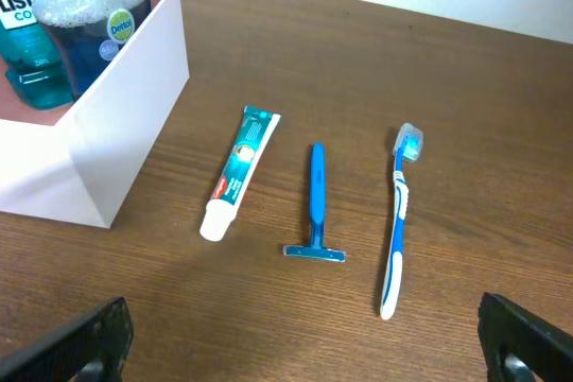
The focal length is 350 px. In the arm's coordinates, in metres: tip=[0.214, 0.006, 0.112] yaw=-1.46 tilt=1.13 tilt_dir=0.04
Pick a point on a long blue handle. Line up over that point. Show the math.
Long blue handle: pixel (316, 194)
Where the gripper would land: below the image
Error right in the image ≈ 0.030 m
Error up in the image ≈ 0.132 m
Image right, in the arm's axes = (cos(yaw), sin(yaw)) = (cos(-1.46), sin(-1.46)) = (0.111, -0.994)
Image up, in the arm's axes = (-sin(yaw), cos(yaw)) = (0.994, 0.111)
Move = error right · image right + error up · image up = 0.030 · (0.111, -0.994) + 0.132 · (0.994, 0.111) = (0.135, -0.015) m
New position = tip + move = (0.214, 0.006) + (0.135, -0.015) = (0.349, -0.009) m
Length of the move = √(0.135² + (-0.015)²) = 0.136 m
Lined up before the move (within 0.02 m)? 0.136 ≥ 0.02, so no
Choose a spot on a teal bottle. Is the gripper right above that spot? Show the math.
Teal bottle: pixel (36, 74)
Where the gripper would land: below the image
Error right in the image ≈ -0.201 m
Error up in the image ≈ 0.212 m
Image right, in the arm's axes = (cos(yaw), sin(yaw)) = (cos(-1.46), sin(-1.46)) = (0.111, -0.994)
Image up, in the arm's axes = (-sin(yaw), cos(yaw)) = (0.994, 0.111)
Move = error right · image right + error up · image up = -0.201 · (0.111, -0.994) + 0.212 · (0.994, 0.111) = (0.188, 0.223) m
New position = tip + move = (0.214, 0.006) + (0.188, 0.223) = (0.402, 0.229) m
Length of the move = √(0.188² + 0.223²) = 0.292 m
Lined up (within 0.02 m)? 0.292 ≥ 0.02, so no
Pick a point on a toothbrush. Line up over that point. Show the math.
Toothbrush: pixel (409, 139)
Where the gripper would land: below the image
Error right in the image ≈ 0.120 m
Error up in the image ≈ 0.207 m
Image right, in the arm's axes = (cos(yaw), sin(yaw)) = (cos(-1.46), sin(-1.46)) = (0.111, -0.994)
Image up, in the arm's axes = (-sin(yaw), cos(yaw)) = (0.994, 0.111)
Move = error right · image right + error up · image up = 0.120 · (0.111, -0.994) + 0.207 · (0.994, 0.111) = (0.219, -0.096) m
New position = tip + move = (0.214, 0.006) + (0.219, -0.096) = (0.433, -0.090) m
Length of the move = √(0.219² + (-0.096)²) = 0.239 m
Lined up before the move (within 0.02 m)? 0.239 ≥ 0.02, so no
